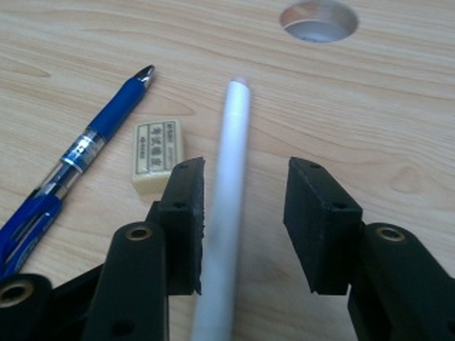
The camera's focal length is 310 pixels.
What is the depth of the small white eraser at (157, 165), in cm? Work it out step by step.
Real span ≈ 3.3 cm
Edges: (157, 121), (157, 191)
Span in the image = 191 − 121 = 70 px
Distance from the camera = focal length × real span / span in the image = 310 × 3.3 / 70 = 14.6 cm
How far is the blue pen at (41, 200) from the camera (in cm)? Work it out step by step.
Real span ≈ 1.4 cm
Edges: (32, 193), (57, 214)
Span in the image = √((57 − 32)² + (214 − 193)²) = 33 px
Distance from the camera = focal length × real span / span in the image = 310 × 1.4 / 33 = 13.2 cm
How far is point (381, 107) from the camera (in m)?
0.158
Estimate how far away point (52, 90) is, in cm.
18.2
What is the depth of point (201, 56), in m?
0.189
